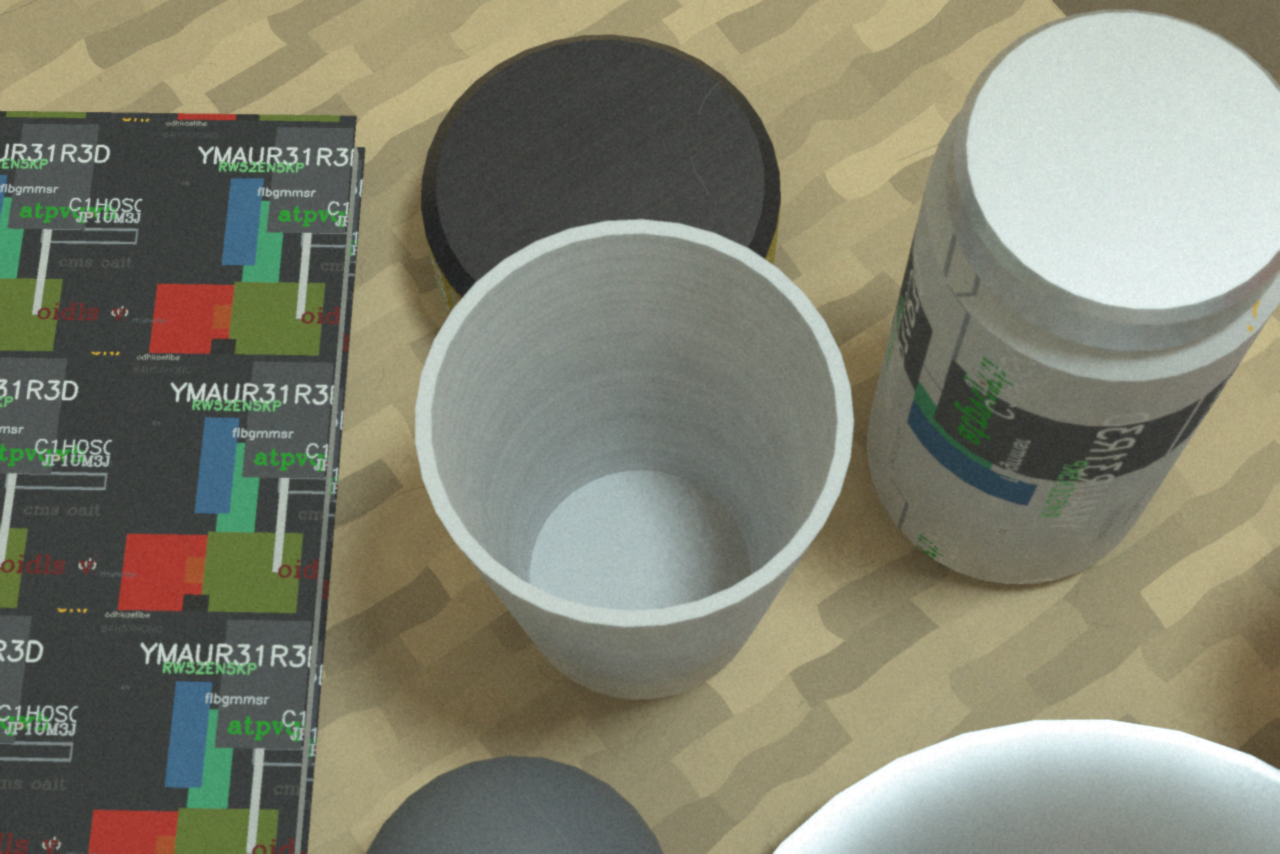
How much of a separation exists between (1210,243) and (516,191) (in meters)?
0.18

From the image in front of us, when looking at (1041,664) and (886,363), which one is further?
(1041,664)

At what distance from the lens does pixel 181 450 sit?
47.5 cm

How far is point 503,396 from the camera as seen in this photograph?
425 millimetres

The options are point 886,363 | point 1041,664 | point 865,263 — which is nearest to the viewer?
point 886,363

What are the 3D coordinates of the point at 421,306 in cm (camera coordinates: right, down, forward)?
(-5.4, -3.0, 50.7)

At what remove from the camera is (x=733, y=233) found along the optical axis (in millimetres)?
474

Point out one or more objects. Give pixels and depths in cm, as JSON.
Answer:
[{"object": "cup", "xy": [635, 446], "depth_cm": 47.5}]

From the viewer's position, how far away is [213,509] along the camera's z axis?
470mm

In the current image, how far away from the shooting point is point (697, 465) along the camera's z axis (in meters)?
0.48

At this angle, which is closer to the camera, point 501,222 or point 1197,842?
point 1197,842

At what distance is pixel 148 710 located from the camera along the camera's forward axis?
452 mm

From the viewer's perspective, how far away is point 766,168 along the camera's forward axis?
481mm

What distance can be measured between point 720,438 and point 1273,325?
0.15 metres

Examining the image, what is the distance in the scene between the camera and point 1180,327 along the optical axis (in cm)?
34.7

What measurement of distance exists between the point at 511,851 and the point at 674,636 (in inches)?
2.06

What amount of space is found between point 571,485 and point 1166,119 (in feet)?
0.58

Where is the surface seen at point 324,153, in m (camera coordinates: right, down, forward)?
(-0.078, -0.067, 0.504)
